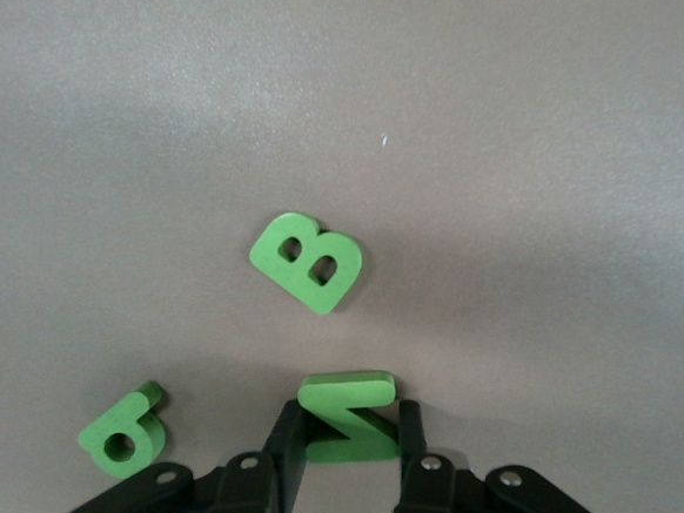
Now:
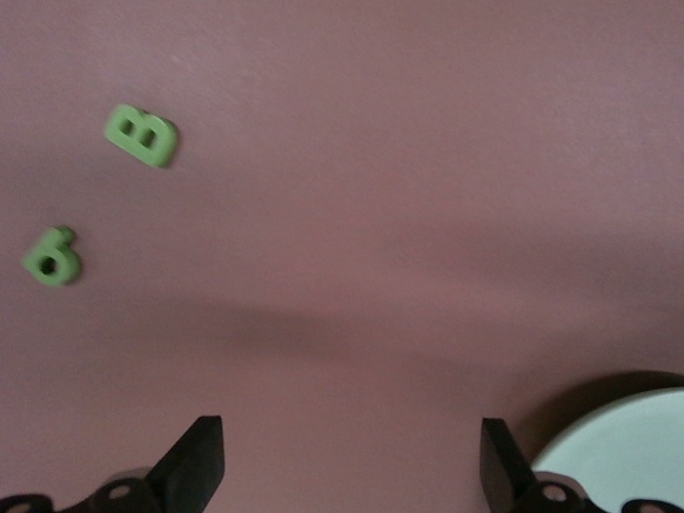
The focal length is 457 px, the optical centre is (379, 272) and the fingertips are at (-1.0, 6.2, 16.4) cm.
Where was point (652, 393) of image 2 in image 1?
out of view
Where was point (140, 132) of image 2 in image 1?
[310, 257]
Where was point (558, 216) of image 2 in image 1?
out of view
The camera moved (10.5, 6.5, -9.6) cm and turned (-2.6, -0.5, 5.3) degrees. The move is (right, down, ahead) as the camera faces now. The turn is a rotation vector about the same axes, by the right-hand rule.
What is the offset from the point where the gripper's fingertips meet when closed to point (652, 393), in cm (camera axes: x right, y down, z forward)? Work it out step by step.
In image 1: out of view, so can't triangulate
Depth by eye ~ 25.3 cm
Right of the camera ~ 15.3 cm
Down from the camera ~ 6.8 cm
Offset = (right, down, depth) - fingertips = (15.3, 6.8, 25.3) - (-1.0, 6.2, 16.4) = (16.3, 0.6, 8.9) cm
Is that point where the fingertips would close? no
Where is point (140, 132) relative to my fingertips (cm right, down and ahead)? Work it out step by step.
In image 1: (310, 257)
Lens distortion: small
Without the rotation = (310, 257) rotated by (2.6, 0.5, -5.3) degrees = (312, 243)
Disparity in x = 312 - 140 = 172 px
Pixels from centre = 312 - 379 = -67 px
Depth = (focal length * move right - pixels from centre * move ahead) / disparity = (457 * 10.5 - (-67) * (-9.6)) / 172 = (4798.5 - 643.2) / 172 = 4155.3 / 172 = 24.2 cm
Right of the camera ~ -12.8 cm
Down from the camera ~ -7.5 cm
Offset = (right, down, depth) - fingertips = (-12.8, -7.5, 24.2) - (-1.0, 6.2, 16.4) = (-11.8, -13.7, 7.8) cm
Is that point where the fingertips would close? no
